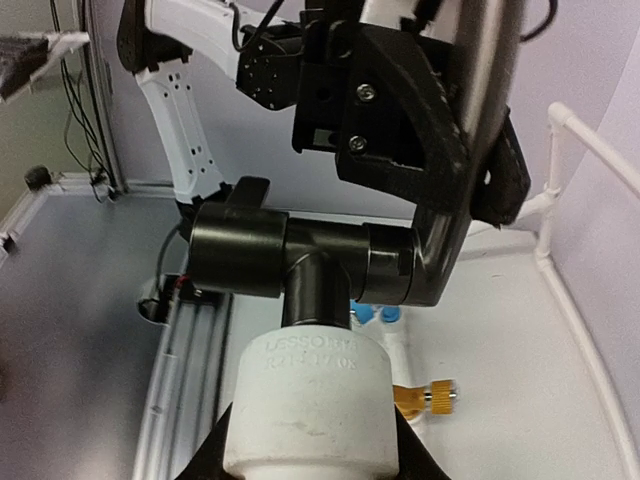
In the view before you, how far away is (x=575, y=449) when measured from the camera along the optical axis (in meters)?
0.38

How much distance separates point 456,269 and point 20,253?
0.90 metres

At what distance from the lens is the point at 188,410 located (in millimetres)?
395

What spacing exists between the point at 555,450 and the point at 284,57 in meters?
0.63

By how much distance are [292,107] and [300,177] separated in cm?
15.3

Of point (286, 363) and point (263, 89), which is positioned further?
point (263, 89)

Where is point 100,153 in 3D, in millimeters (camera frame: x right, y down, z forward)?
(-445, -183, 615)

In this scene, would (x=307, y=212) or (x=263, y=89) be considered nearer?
(x=263, y=89)

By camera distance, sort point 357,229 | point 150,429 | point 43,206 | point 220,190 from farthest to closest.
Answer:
point 43,206 → point 220,190 → point 150,429 → point 357,229

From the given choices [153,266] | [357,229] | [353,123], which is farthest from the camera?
[153,266]

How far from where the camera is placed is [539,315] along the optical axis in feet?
1.90

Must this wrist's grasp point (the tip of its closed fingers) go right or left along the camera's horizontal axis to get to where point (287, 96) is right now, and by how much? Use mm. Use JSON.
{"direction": "left", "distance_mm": 20}

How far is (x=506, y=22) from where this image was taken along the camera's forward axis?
6.2 cm

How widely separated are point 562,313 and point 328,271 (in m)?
0.73

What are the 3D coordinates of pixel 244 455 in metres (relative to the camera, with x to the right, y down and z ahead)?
(-0.012, 0.038, 0.052)

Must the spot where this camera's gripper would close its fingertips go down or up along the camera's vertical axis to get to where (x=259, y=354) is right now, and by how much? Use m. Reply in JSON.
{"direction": "up", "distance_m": 0.028}

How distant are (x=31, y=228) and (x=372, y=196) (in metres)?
0.77

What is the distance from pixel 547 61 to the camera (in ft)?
1.62

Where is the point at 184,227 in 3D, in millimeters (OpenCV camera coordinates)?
(-191, -20, 490)

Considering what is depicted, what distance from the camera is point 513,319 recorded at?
1.866 feet

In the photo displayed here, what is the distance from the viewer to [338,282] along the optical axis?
0.307ft

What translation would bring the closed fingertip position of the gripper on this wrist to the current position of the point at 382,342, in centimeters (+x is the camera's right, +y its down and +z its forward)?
(10.7, 10.8, 42.2)

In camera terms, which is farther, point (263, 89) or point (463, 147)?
point (263, 89)

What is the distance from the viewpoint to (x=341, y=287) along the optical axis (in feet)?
0.30

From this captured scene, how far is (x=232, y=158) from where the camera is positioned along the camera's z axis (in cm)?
65.5

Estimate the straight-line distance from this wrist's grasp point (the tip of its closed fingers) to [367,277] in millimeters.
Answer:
44

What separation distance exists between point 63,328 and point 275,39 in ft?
1.73
